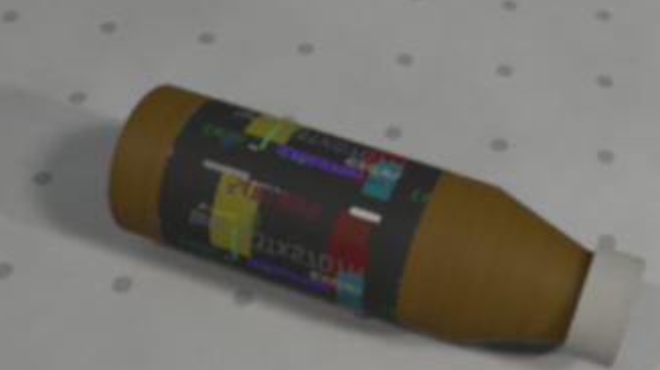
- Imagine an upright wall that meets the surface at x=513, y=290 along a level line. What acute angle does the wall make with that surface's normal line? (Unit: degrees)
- 48°.
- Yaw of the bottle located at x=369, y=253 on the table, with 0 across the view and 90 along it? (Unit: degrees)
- 23°.
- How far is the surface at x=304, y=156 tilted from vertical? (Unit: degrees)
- 88°.
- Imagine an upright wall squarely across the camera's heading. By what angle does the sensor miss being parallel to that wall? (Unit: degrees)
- 50°.
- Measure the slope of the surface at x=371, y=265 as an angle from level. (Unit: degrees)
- 58°.
